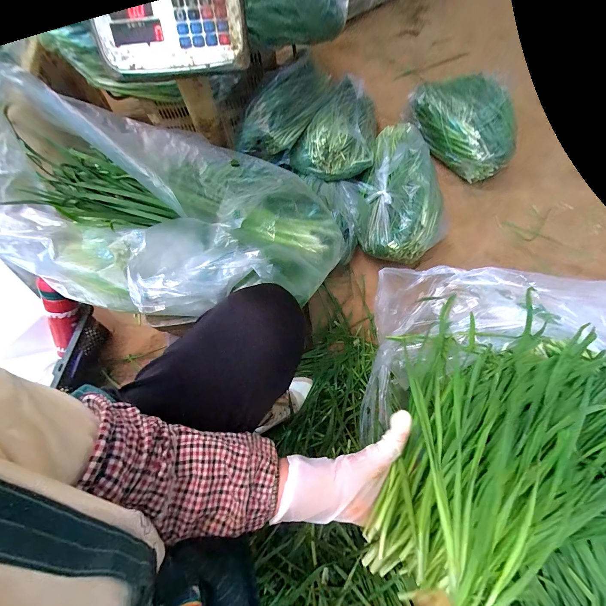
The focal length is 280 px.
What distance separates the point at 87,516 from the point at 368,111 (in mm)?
1226

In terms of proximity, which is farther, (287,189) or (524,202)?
(524,202)

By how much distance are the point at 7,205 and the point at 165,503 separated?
0.497 metres

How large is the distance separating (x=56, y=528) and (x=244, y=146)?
37.61 inches

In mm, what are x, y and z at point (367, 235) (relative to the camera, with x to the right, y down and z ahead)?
(188, -197, 830)

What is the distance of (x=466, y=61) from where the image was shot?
1244mm

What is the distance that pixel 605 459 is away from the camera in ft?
1.073

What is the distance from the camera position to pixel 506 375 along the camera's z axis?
37.3cm

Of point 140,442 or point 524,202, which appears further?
point 524,202

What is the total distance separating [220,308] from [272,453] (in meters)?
0.169

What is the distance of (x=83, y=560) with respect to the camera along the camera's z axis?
0.565ft

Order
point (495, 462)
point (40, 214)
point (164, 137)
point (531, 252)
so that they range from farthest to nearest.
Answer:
point (531, 252), point (164, 137), point (40, 214), point (495, 462)

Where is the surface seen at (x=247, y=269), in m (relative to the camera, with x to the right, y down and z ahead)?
(-0.064, -0.038, 0.325)

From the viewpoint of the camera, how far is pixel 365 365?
708mm

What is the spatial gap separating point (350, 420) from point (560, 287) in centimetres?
45.9

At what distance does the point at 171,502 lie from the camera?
26.3 centimetres

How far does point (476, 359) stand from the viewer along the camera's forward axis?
0.413 meters

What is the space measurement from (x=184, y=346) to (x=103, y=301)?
0.701 ft

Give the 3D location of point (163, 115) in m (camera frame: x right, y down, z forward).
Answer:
(-0.564, -0.758, 1.140)

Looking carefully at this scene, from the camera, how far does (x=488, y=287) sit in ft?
1.667

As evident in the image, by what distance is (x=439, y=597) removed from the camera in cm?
19.8

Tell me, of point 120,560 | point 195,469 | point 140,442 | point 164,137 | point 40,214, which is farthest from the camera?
point 164,137
